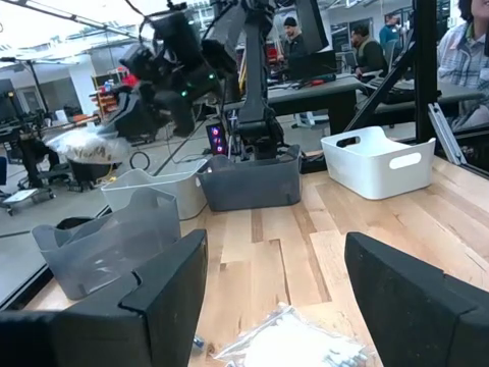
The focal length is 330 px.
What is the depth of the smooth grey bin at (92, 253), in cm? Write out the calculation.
Real size: about 16.6 cm
Edges: (50, 266), (176, 207)
Size in pixels = sqrt((176 - 50)^2 + (266 - 207)^2) = 139 px
Distance = focal length * real size / size in pixels = 330 * 16.6 / 139 = 39.4 cm
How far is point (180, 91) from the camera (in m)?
0.434
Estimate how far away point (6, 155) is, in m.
3.298
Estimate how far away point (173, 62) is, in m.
0.432
